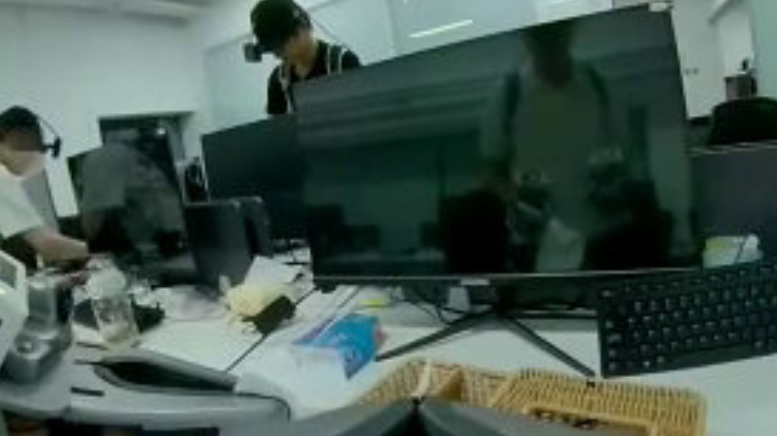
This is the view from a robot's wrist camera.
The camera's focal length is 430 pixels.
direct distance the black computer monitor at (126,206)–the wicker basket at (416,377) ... 101 centimeters
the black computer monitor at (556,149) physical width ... 35 centimeters
